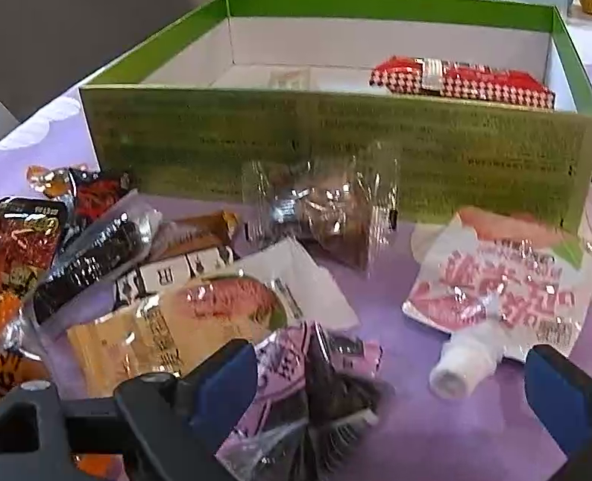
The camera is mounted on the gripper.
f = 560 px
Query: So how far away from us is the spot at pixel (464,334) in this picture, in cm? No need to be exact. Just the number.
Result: 19
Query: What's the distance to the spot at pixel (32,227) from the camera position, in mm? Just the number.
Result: 272
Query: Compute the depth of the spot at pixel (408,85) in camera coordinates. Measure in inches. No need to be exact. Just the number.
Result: 10
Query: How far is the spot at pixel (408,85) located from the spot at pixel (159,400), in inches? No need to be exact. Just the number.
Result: 8
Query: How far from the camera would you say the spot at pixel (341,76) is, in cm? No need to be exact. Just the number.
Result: 43
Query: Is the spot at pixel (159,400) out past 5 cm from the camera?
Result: yes
